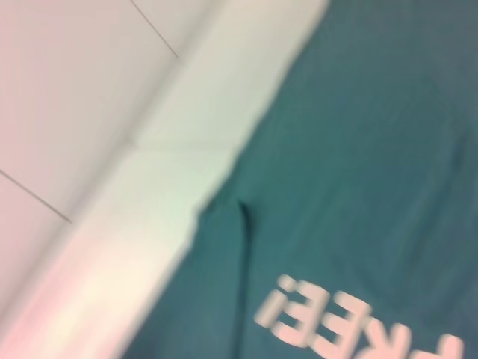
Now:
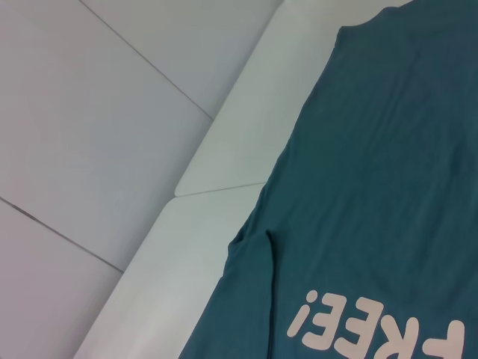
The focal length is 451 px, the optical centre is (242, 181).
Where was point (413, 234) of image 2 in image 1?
[407, 231]
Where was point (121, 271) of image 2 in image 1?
[67, 220]
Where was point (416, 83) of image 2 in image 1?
[421, 61]
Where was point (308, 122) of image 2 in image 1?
[295, 86]
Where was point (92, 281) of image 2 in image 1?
[35, 227]
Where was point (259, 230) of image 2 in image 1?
[231, 200]
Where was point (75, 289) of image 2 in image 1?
[15, 235]
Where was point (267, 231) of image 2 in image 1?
[241, 202]
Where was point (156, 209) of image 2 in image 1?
[112, 156]
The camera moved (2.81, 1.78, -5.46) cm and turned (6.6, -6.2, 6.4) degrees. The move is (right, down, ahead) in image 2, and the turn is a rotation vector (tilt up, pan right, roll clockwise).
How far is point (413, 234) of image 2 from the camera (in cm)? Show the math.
Same point in image 1: (407, 231)
Lens distortion: small
Corrected for the turn = (407, 231) rotated by (-6.6, 6.2, -6.4) degrees = (476, 265)
Parallax in x = 476 - 413 = 63 px
Pixels from centre = 476 - 242 = 234 px
Depth = (focal length * move right - pixels from centre * move ahead) / parallax = (451 * 2.81 - 234 * (-5.46)) / 63 = (1267.31 - (-1277.64)) / 63 = 2544.95 / 63 = 40.4 cm
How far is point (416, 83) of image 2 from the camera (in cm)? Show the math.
Same point in image 1: (421, 61)
Lens distortion: small
Corrected for the turn = (421, 61) rotated by (-6.6, 6.2, -6.4) degrees = (462, 89)
Parallax in x = 462 - 416 = 46 px
Pixels from centre = 462 - 242 = 220 px
Depth = (focal length * move right - pixels from centre * move ahead) / parallax = (451 * 2.81 - 220 * (-5.46)) / 46 = (1267.31 - (-1201.2)) / 46 = 2468.51 / 46 = 53.7 cm
